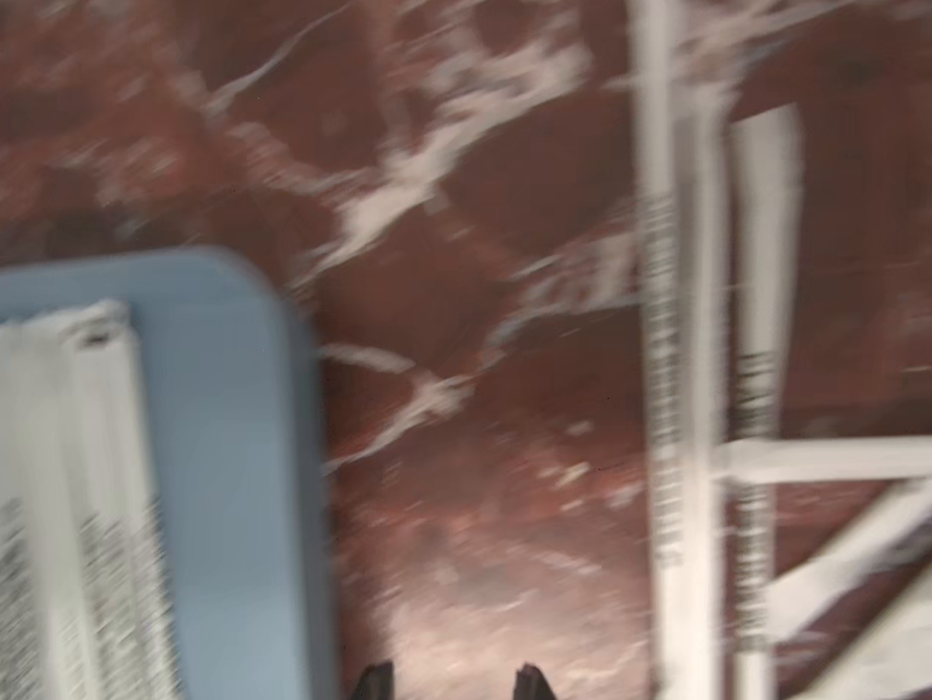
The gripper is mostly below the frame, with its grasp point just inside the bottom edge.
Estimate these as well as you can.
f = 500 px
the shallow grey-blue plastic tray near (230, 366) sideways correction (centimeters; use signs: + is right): -8.6
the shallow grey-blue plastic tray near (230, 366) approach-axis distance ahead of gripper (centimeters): 11.6
